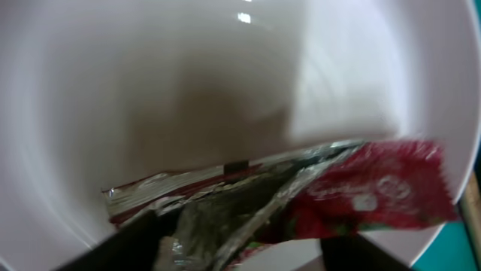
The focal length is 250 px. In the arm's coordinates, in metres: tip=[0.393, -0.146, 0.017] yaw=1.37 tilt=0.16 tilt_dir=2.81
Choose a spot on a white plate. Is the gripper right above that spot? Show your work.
White plate: pixel (152, 86)
Going straight down, the gripper lands at: (238, 222)
Gap right in the picture: about -0.032 m
Gap up in the picture: about 0.051 m
Picture right, in the arm's axes = (cos(yaw), sin(yaw)) = (cos(1.37), sin(1.37)) = (0.199, 0.980)
Picture up, in the arm's axes = (-sin(yaw), cos(yaw)) = (-0.980, 0.199)
Move = gap right * picture right + gap up * picture up = -0.032 * (0.199, 0.980) + 0.051 * (-0.980, 0.199) = (-0.056, -0.021) m
Target = tip + move = (0.393, -0.146) + (-0.056, -0.021) = (0.337, -0.167) m
Distance to move = sqrt((-0.056)^2 + (-0.021)^2) = 0.060 m
Lined up (within 0.02 m)? 0.060 >= 0.02, so no
